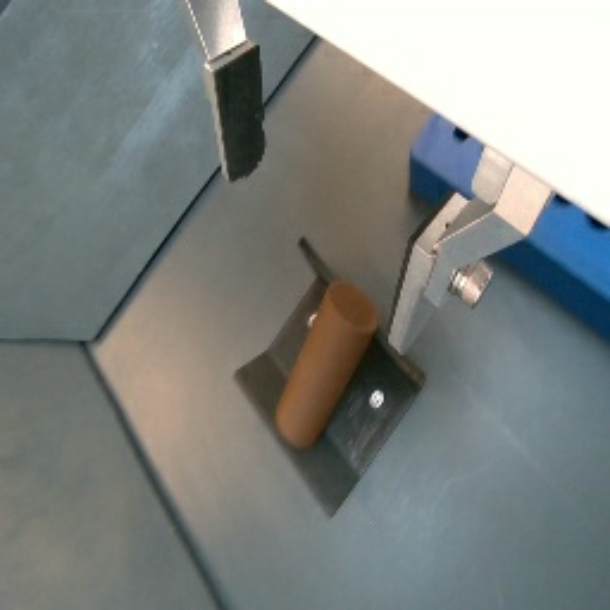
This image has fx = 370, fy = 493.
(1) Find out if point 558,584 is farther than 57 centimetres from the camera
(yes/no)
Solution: no
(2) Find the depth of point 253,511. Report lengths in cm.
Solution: It's 33.5 centimetres away.
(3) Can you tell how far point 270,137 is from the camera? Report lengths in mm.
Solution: Estimated at 401 millimetres.
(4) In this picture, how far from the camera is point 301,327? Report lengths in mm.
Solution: About 347 millimetres from the camera.
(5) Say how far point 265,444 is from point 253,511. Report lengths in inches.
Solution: Roughly 1.8 inches.
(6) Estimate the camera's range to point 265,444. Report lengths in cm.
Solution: Estimated at 34.3 centimetres.
